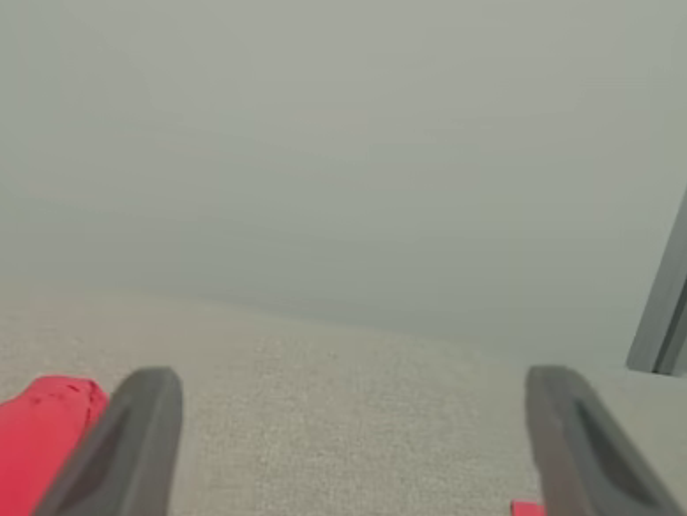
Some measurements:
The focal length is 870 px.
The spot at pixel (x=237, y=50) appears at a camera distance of 78 centimetres.
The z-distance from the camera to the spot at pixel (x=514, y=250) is 82 centimetres.
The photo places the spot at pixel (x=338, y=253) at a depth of 83 centimetres.
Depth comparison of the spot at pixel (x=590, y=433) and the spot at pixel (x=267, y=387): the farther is the spot at pixel (x=267, y=387).
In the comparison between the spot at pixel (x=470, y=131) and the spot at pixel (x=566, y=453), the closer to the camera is the spot at pixel (x=566, y=453).
